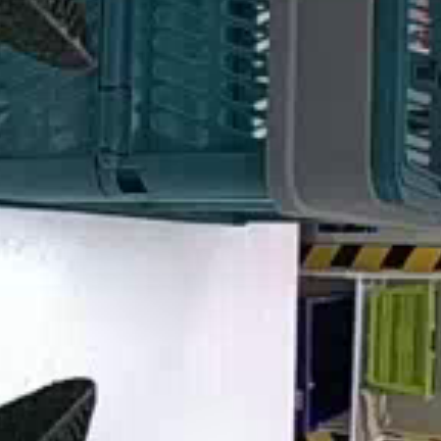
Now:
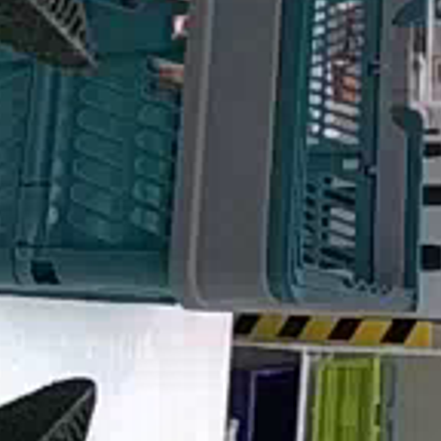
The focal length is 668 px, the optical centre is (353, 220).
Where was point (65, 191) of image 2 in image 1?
[147, 95]
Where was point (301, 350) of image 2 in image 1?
[355, 278]
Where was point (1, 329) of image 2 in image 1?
[82, 249]
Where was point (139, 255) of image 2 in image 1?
[232, 159]
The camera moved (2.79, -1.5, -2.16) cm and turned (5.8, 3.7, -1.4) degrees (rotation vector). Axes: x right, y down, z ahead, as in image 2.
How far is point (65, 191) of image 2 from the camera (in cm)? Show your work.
Same point in image 1: (147, 95)
Lens distortion: small
Corrected for the turn = (147, 95) rotated by (-5.8, -3.7, 1.4) degrees = (104, 156)
Shift in x = 104 − 65 = 39 px
Pixels from centre = 104 − 353 = -249 px
Depth = (focal length × move right − pixels from centre × move ahead) ÷ shift = (668 × 2.79 − (-249) × (-2.16)) ÷ 39 = (1863.72 − 537.84) ÷ 39 = 1325.88 ÷ 39 = 34.0 cm
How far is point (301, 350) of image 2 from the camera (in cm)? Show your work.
Same point in image 1: (355, 278)
Lens distortion: small
Corrected for the turn = (355, 278) rotated by (-5.8, -3.7, 1.4) degrees = (309, 347)
Shift in x = 309 − 301 = 8 px, too small to triangulate
Depth ≈ 199.3 cm
